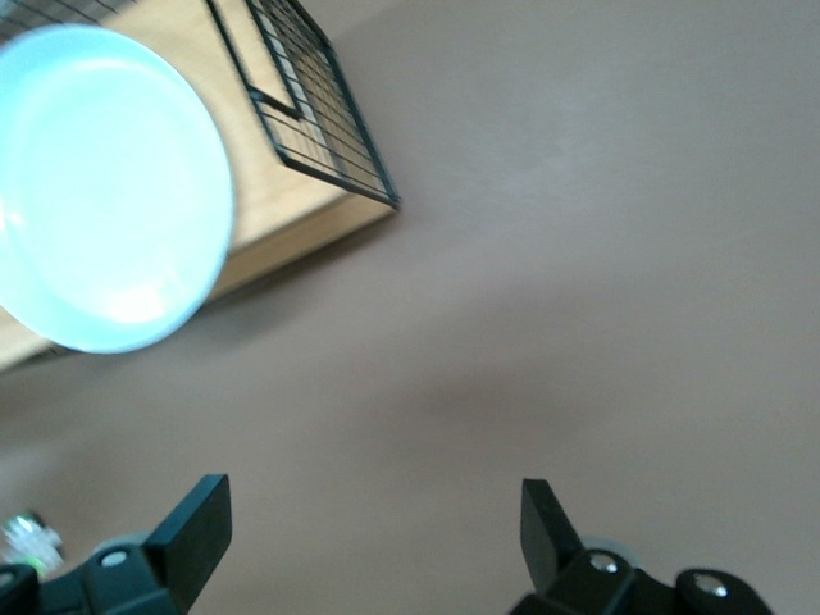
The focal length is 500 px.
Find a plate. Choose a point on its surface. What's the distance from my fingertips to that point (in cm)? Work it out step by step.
Where the fingertips would meet: pixel (380, 490), depth ≈ 16.4 cm
Plate: pixel (118, 188), depth ≈ 29.8 cm
Ahead = object depth − fingertip depth = 29.8 − 16.4 = 13.4 cm
Right of the fingertips ≈ -16.8 cm
Down from the fingertips ≈ -13.3 cm
Total distance = √(ahead² + right² + down²) = √(13.4² + (-16.8)² + (-13.3)²) = 25.3 cm
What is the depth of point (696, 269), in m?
0.406
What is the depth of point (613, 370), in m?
0.428
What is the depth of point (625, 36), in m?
0.393
